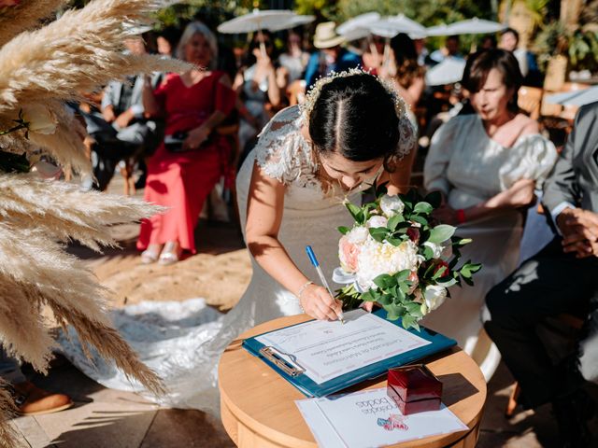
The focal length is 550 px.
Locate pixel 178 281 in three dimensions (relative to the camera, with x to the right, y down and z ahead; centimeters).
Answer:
(-91, 44, 421)

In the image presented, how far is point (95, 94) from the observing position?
1063 mm

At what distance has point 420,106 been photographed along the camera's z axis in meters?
7.50

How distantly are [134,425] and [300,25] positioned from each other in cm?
754

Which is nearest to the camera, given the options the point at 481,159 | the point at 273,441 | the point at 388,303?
the point at 273,441

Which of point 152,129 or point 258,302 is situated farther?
point 152,129

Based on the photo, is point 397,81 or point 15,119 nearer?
point 15,119

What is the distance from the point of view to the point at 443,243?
187 centimetres

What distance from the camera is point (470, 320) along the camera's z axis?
292 centimetres

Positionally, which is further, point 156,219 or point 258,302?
point 156,219

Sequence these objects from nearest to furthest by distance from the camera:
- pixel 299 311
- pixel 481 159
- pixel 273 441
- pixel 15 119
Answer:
1. pixel 15 119
2. pixel 273 441
3. pixel 299 311
4. pixel 481 159

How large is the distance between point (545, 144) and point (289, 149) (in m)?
1.57

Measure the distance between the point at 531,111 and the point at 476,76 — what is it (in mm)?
2852

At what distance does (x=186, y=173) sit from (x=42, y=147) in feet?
12.6

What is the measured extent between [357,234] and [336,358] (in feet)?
1.29

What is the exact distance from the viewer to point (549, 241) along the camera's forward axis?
2.95 metres

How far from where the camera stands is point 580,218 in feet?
8.36

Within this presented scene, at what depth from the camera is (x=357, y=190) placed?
2.33 meters

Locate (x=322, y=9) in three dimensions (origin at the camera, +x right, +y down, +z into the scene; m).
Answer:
(0.84, -7.59, 19.58)

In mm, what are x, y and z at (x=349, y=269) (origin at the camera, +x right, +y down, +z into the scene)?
(163, 145, 1771)

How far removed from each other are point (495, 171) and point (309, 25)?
593 inches

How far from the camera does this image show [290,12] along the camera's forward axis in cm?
855

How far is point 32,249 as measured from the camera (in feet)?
2.71
